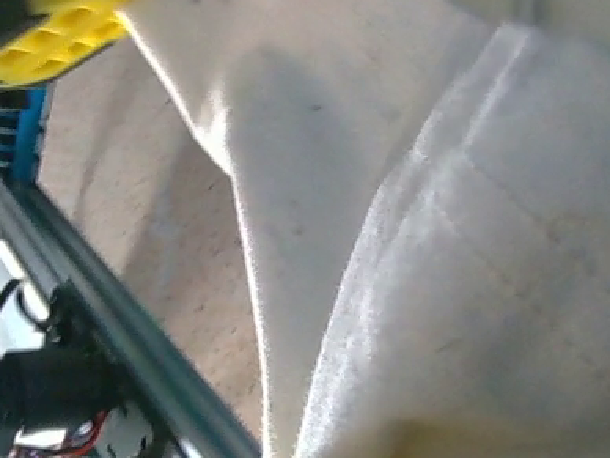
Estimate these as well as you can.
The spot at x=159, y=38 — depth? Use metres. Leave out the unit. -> 0.183
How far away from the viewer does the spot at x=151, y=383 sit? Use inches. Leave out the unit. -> 16.2
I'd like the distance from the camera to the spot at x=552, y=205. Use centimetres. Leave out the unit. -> 11.3
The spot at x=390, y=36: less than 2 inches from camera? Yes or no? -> No.
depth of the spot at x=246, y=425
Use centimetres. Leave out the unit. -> 33.1
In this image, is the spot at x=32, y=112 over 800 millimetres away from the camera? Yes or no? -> No.
